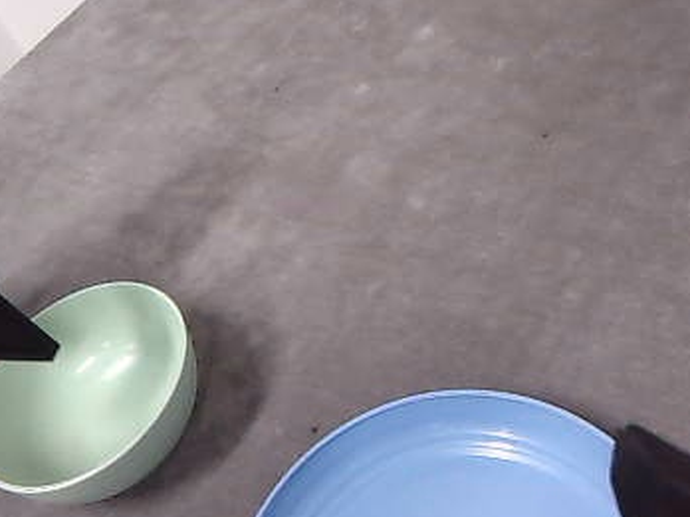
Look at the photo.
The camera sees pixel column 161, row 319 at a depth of 21 inches.
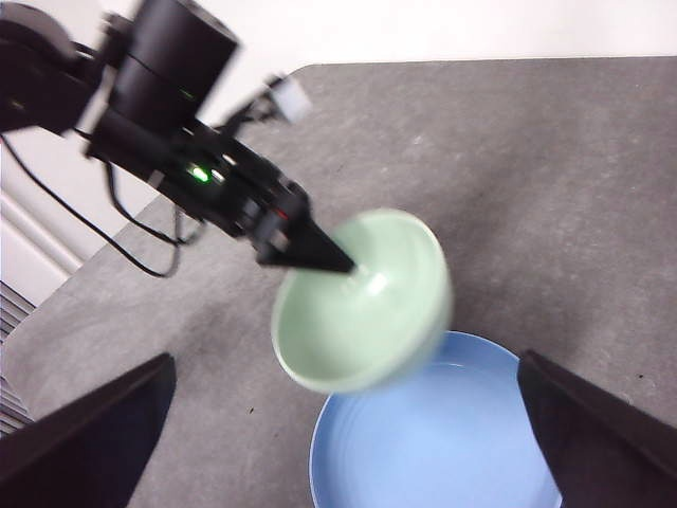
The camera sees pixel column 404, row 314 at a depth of 15 inches.
